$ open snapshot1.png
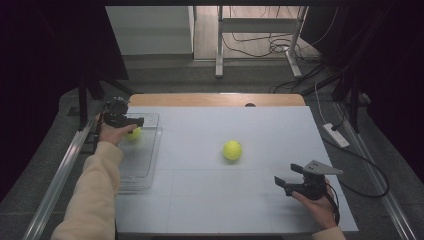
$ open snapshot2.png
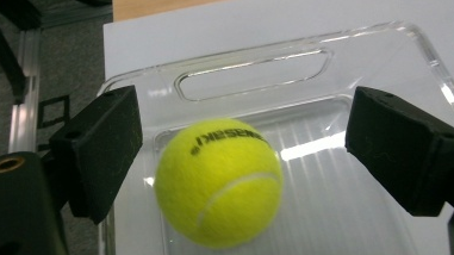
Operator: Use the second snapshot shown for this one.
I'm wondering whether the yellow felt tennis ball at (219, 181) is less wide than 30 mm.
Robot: no
